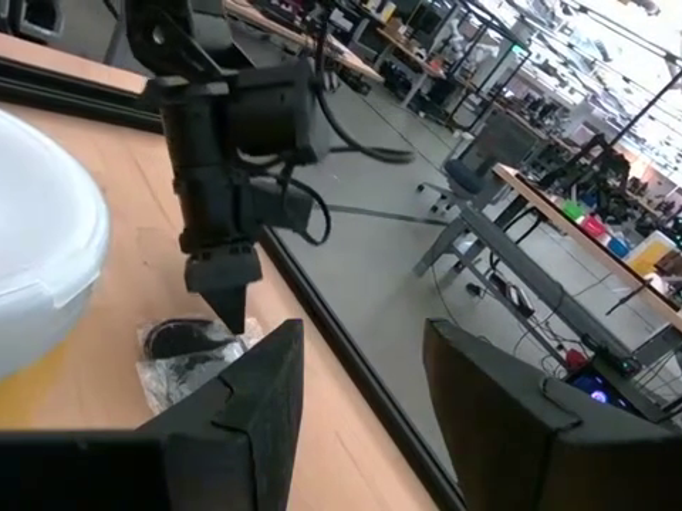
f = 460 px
checking depth order, the point at 493,314 or the point at 448,124 nearer the camera? Format: JSON
Answer:
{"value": "point at 493,314"}
quick q: the point at 634,22 under 2.6 m from the cam? Format: JSON
Answer:
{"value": false}
Depth of the point at 505,288 from the viewer? Report lengths in m. Format: JSON
Answer:
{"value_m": 2.93}
Please tell me the depth of the point at 17,168 as seen from the camera. Report lengths in m. Format: JSON
Answer:
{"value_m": 0.13}
Depth of the point at 412,26 from the viewer? Report lengths in m. Format: JSON
Answer:
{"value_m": 4.71}
Camera distance of the point at 655,71? Report lengths in m. Format: JSON
Answer:
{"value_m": 3.95}
